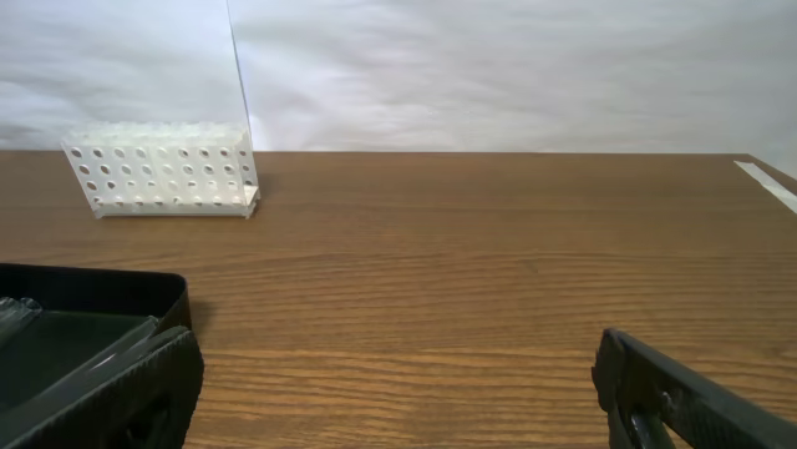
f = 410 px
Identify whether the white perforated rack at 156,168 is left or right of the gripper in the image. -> left
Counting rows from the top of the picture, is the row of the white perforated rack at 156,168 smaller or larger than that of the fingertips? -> smaller
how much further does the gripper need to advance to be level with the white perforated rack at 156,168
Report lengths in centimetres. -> 35 centimeters
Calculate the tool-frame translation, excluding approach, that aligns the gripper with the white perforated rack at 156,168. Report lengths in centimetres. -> left 27 centimeters, down 8 centimeters
